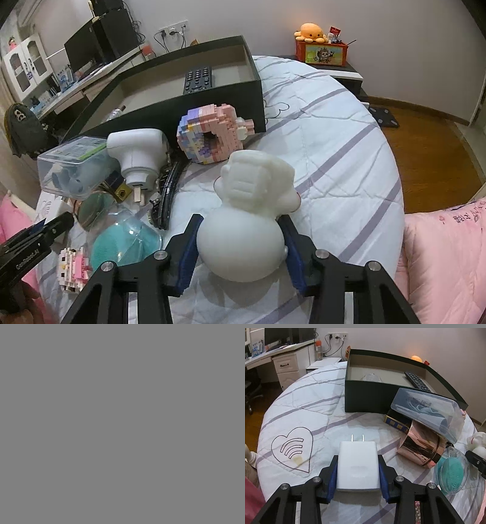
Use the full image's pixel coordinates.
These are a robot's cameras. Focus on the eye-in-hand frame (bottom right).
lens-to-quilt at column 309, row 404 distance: 0.17 m.
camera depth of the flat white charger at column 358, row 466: 0.10 m.
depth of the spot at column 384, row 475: 0.08 m.
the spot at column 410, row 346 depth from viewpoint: 1.02 m.
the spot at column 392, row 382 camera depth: 0.27 m.
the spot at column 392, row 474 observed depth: 0.08 m.
